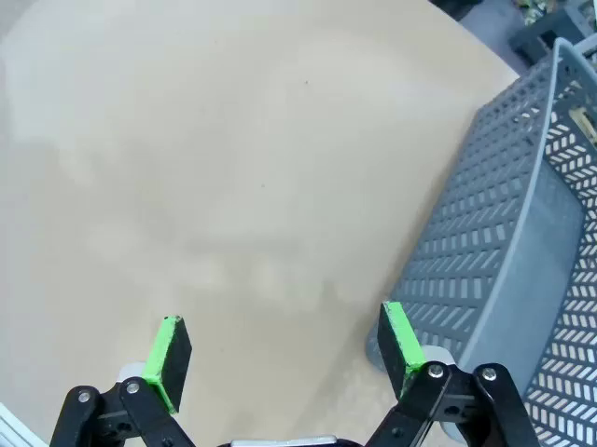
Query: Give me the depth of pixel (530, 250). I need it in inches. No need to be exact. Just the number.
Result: 11
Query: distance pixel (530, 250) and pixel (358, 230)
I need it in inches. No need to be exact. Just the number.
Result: 8
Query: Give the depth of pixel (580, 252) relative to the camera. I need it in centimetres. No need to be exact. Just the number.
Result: 30
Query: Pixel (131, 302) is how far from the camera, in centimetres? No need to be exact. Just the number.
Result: 22
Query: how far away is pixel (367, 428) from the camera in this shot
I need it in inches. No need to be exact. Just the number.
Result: 10
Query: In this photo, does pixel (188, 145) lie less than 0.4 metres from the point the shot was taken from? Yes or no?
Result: Yes.
